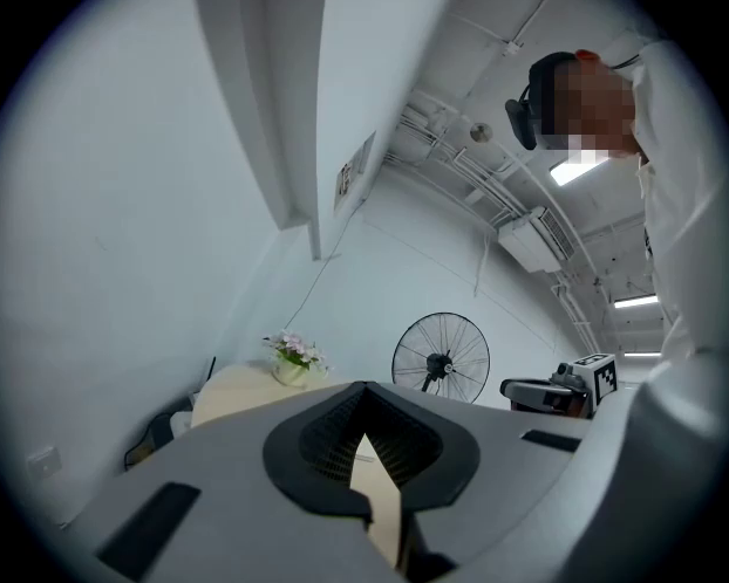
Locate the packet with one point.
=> This photo doesn't show any packet.
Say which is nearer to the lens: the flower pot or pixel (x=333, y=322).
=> It's the flower pot.
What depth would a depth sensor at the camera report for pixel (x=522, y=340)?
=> I'd estimate 7.0 ft.
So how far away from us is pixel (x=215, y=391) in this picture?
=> Somewhere near 1.0 ft.
